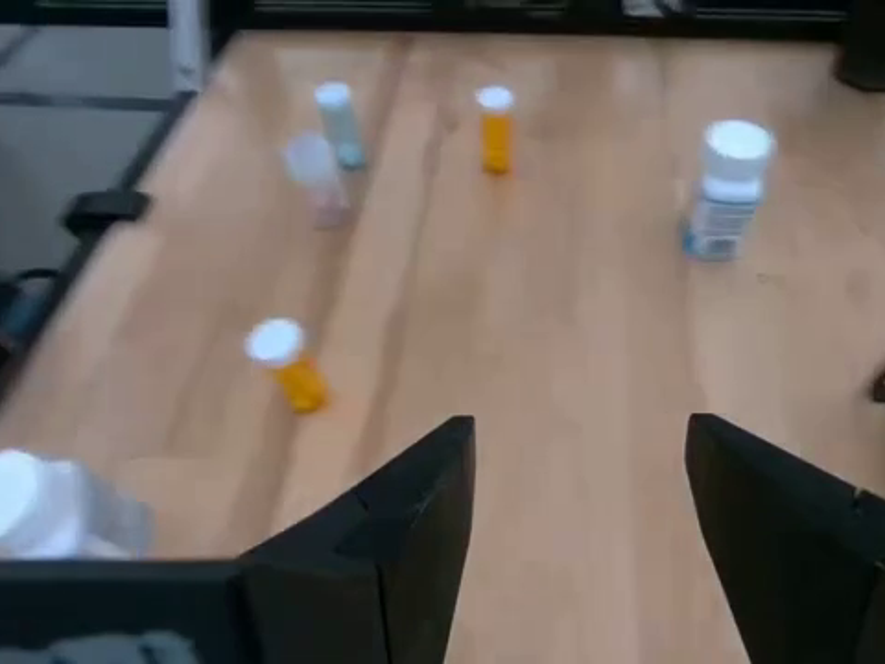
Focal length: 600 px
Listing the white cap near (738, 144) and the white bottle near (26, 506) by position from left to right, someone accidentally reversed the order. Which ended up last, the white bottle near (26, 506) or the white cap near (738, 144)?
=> The white bottle.
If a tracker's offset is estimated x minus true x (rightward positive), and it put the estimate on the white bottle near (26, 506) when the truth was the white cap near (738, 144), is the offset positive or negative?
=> Negative.
